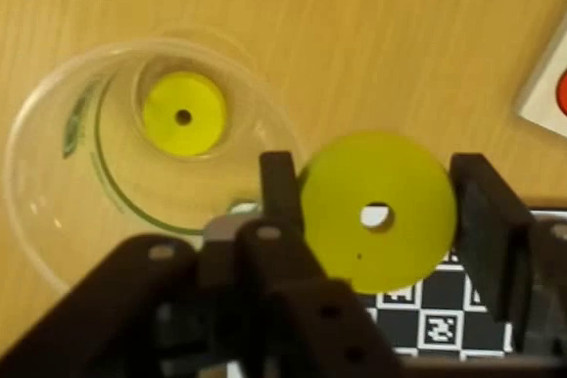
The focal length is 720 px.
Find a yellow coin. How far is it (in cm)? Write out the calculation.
Location: (183, 110)
Edges: (185, 71), (185, 157)
Size in pixels = 157 − 71 = 86 px
Real size ≈ 3.8 cm
Distance from the camera = focal length × real size ÷ size in pixels = 720 × 3.8 ÷ 86 = 31.8 cm
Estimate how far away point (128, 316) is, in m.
0.102
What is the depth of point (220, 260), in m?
0.126
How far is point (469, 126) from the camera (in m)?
0.318
